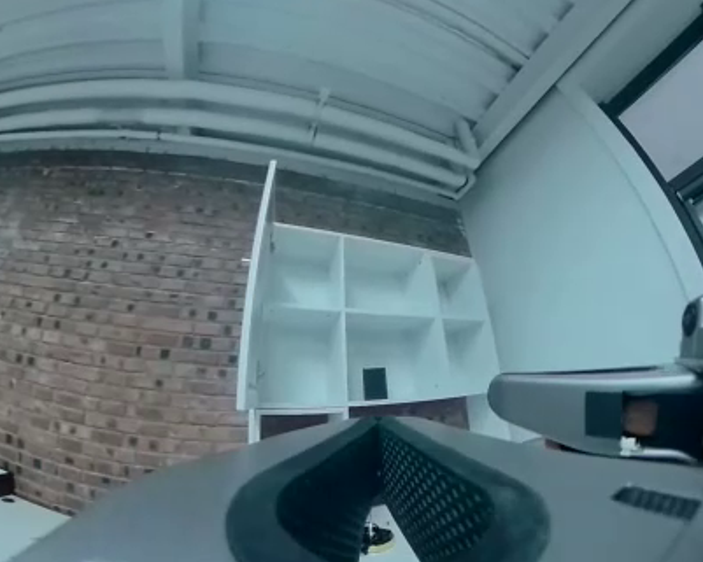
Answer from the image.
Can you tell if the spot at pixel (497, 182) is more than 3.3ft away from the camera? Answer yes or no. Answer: Yes.
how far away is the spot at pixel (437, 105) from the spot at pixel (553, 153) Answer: 2.5ft.
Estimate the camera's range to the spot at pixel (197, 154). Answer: 4.5ft.
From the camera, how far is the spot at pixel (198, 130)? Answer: 4.1ft.
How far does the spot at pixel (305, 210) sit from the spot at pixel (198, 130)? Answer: 2.5ft.
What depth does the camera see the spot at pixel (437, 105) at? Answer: 4.8ft.
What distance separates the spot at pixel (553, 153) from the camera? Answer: 3.6ft.
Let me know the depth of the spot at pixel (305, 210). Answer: 4.6ft.
